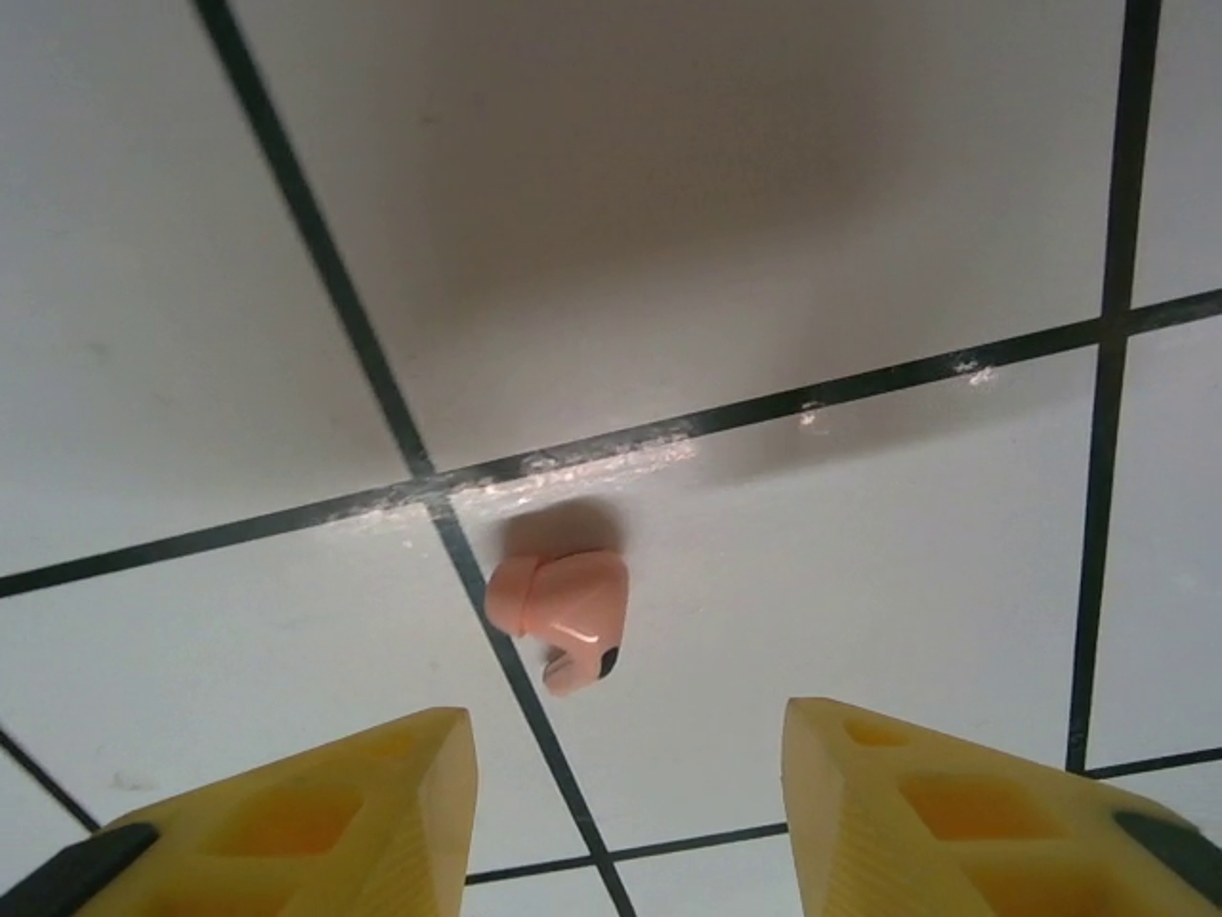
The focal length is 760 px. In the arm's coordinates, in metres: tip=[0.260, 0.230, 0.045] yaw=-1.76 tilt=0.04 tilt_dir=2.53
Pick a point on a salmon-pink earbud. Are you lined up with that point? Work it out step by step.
Salmon-pink earbud: pixel (569, 600)
Spot straight below the gripper: (627, 622)
Error right in the picture ≈ -0.009 m
Error up in the picture ≈ 0.004 m
Picture right, in the arm's axes = (cos(yaw), sin(yaw)) = (cos(-1.76), sin(-1.76)) = (-0.188, -0.982)
Picture up, in the arm's axes = (-sin(yaw), cos(yaw)) = (0.982, -0.188)
Move = error right × picture right + error up × picture up = -0.009 × (-0.188, -0.982) + 0.004 × (0.982, -0.188) = (0.006, 0.008) m
Goal = tip + move = (0.260, 0.230) + (0.006, 0.008) = (0.266, 0.238) m
Length of the move = √(0.006² + 0.008²) = 0.010 m
Lined up (within 0.02 m)? 0.010 < 0.02, so yes
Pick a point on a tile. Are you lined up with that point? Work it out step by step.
Tile: pixel (613, 214)
Spot straight below the gripper: (627, 622)
Error right in the picture ≈ -0.002 m
Error up in the picture ≈ 0.058 m
Picture right, in the arm's axes = (cos(yaw), sin(yaw)) = (cos(-1.76), sin(-1.76)) = (-0.188, -0.982)
Picture up, in the arm's axes = (-sin(yaw), cos(yaw)) = (0.982, -0.188)
Move = error right × picture right + error up × picture up = -0.002 × (-0.188, -0.982) + 0.058 × (0.982, -0.188) = (0.057, -0.009) m
Goal = tip + move = (0.260, 0.230) + (0.057, -0.009) = (0.317, 0.221) m
Length of the move = √(0.057² + (-0.009)²) = 0.058 m
Lined up (within 0.02 m)? 0.058 ≥ 0.02, so no
